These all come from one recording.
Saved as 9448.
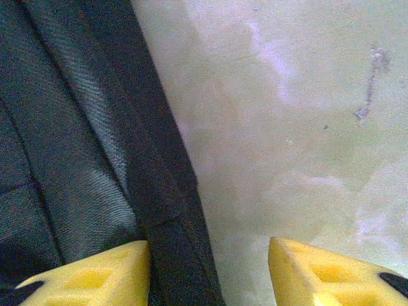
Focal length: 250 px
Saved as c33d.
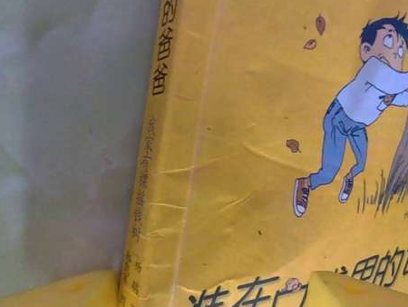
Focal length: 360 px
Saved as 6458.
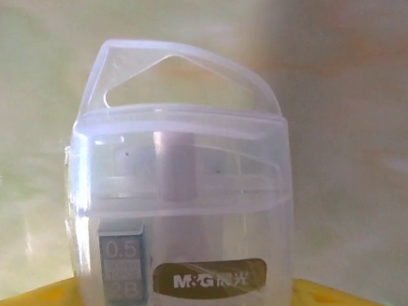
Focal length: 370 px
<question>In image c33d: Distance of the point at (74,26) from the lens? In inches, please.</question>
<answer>3.1 in.</answer>
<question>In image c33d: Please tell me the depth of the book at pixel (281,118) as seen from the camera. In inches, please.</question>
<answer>3.4 in.</answer>
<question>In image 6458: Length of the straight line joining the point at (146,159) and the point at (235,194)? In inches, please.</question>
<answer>0.7 in.</answer>
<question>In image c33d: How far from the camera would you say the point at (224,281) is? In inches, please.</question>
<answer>3.5 in.</answer>
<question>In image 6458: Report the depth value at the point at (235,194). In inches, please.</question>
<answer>2.9 in.</answer>
